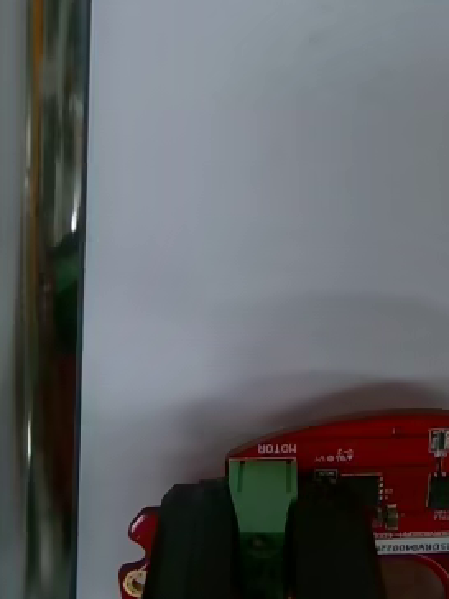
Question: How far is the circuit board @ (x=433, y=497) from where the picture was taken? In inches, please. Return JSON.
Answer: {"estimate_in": 4.3}

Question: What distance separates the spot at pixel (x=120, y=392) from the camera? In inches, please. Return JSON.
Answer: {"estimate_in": 4.6}

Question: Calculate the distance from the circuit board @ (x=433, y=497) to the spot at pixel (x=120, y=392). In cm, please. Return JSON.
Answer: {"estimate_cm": 5.5}

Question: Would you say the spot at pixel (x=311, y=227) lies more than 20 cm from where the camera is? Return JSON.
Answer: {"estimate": false}

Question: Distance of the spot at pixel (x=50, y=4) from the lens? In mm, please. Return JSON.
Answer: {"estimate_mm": 83}

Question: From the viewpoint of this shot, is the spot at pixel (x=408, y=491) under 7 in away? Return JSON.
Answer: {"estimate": true}

